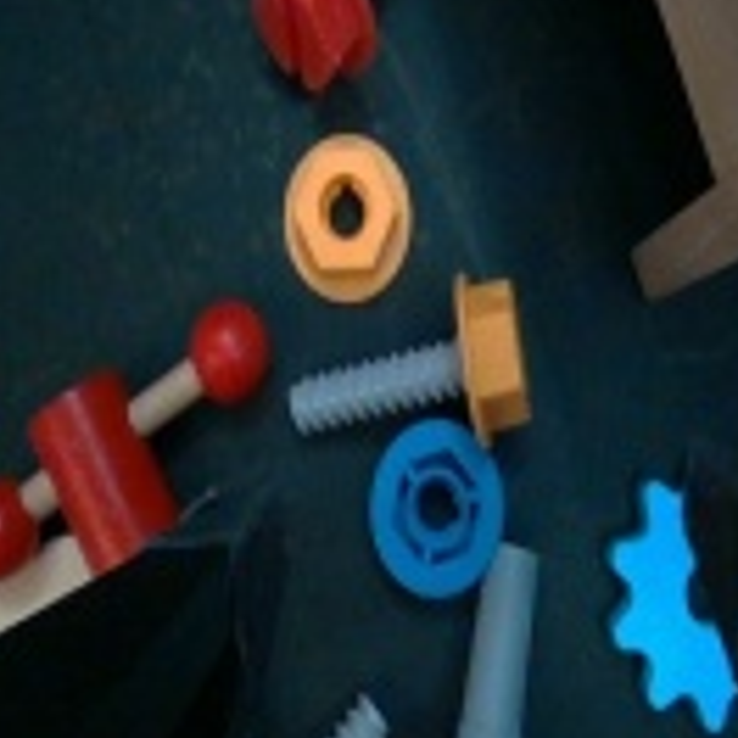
Q: Roughly how far is the point at (170, 97) from the point at (578, 8) in the actual scene in centimetres? Answer in a sentence.
A: They're about 11.4 cm apart.
Q: Locate an orange nut and estimate the distance from the camera (centimetres).
A: (349, 220), 24.3 cm
Q: i need the depth for the blue nut
Use centimetres. Tell me briefly.
A: Depth: 23.3 cm.
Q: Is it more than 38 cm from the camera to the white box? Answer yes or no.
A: I can't find the white box in this picture.
